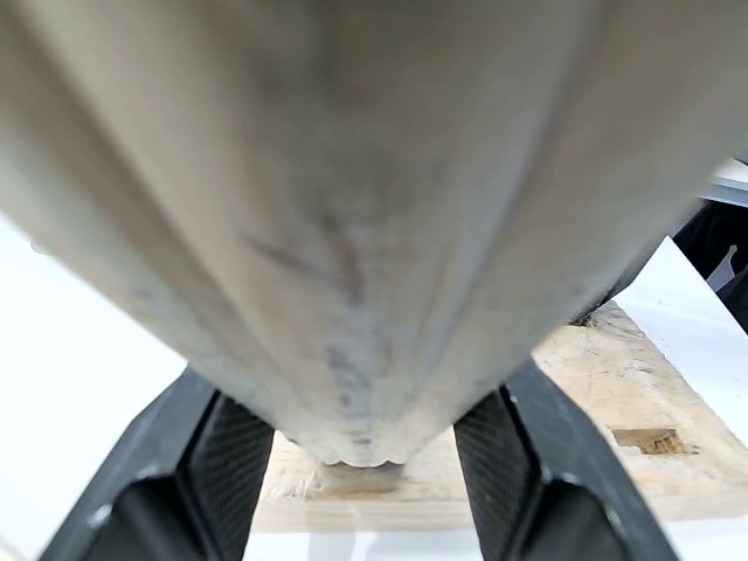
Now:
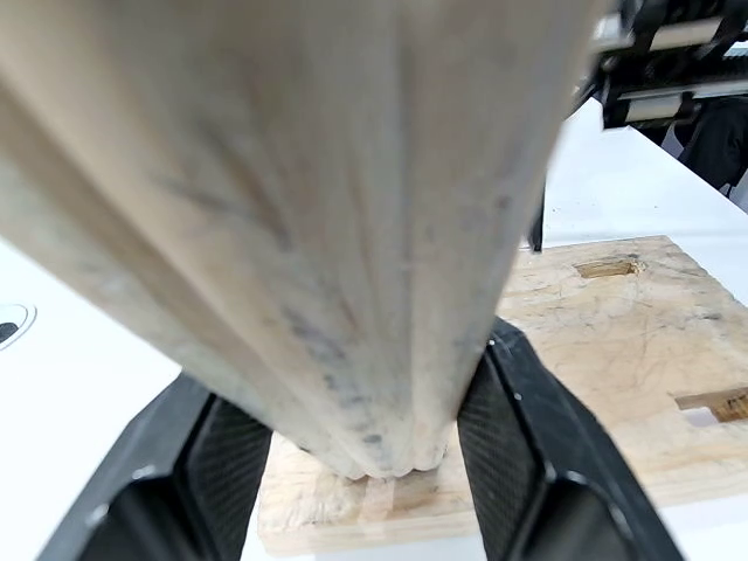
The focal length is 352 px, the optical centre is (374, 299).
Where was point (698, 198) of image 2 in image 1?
[705, 310]
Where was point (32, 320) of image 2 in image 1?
hidden
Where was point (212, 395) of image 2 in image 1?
on the gripper
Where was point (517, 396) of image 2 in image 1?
on the gripper
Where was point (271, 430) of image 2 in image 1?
on the gripper
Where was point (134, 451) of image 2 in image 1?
on the gripper
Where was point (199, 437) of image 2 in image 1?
on the gripper
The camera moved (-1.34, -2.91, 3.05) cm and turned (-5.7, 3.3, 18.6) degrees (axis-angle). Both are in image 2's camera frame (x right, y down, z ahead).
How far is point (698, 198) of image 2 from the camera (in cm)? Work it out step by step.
Match in image 1: (705, 310)
Lens distortion: small
Corrected for the turn = (705, 310) rotated by (5.7, -3.3, -18.6) degrees = (655, 176)
Parallax in x = 655 − 698 = -43 px
Pixels from centre = 655 − 374 = 281 px
Depth = (focal length × move right − pixels from centre × move ahead) ÷ parallax = (352 × (-1.34) − 281 × 3.05) ÷ (-43) = (-471.68 − 857.05) ÷ (-43) = -1328.73 ÷ (-43) = 30.9 cm
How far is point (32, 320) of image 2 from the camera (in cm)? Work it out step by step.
Match in image 1: hidden, so can't triangulate
Depth ≈ 25.2 cm
